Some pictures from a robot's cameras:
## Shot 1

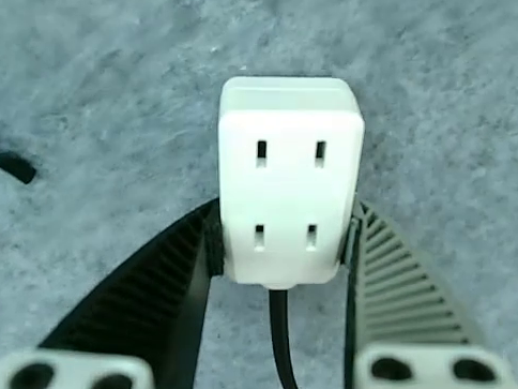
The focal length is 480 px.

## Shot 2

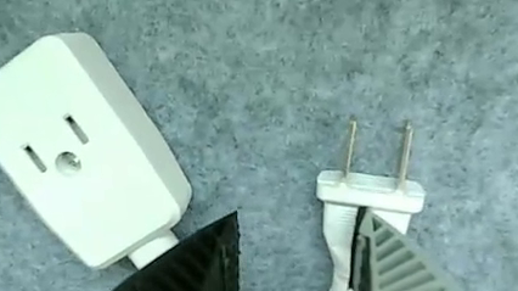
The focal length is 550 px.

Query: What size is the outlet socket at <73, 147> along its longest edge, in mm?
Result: Estimated 50 mm.
